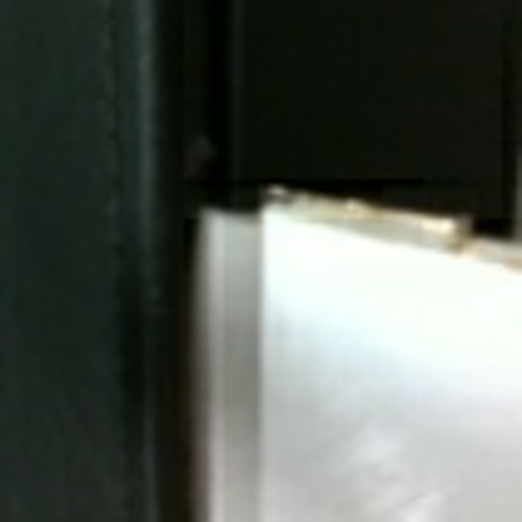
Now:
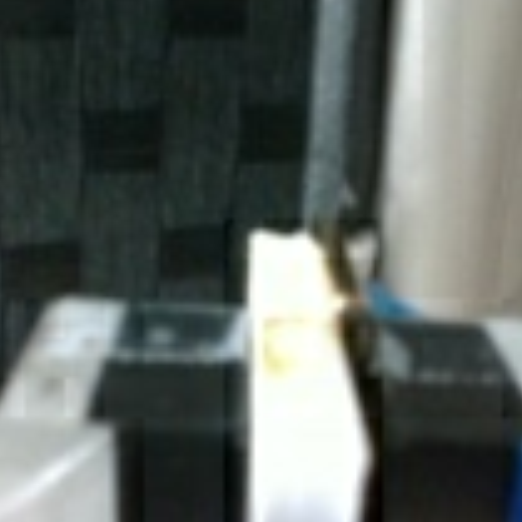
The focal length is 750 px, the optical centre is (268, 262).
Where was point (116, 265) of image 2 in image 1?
out of view
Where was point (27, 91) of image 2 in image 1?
out of view
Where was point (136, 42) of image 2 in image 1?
out of view
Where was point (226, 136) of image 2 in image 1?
out of view
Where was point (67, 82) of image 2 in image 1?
out of view
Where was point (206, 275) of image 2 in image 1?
out of view
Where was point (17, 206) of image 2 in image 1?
out of view
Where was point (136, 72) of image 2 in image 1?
out of view
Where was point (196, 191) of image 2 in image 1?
out of view
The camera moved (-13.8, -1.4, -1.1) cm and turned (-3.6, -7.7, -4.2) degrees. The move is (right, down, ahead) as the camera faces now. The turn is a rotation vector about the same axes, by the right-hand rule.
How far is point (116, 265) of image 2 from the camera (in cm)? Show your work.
In image 1: out of view, so can't triangulate
Depth ≈ 35.6 cm
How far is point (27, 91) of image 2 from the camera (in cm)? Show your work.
In image 1: out of view, so can't triangulate
Depth ≈ 30.5 cm
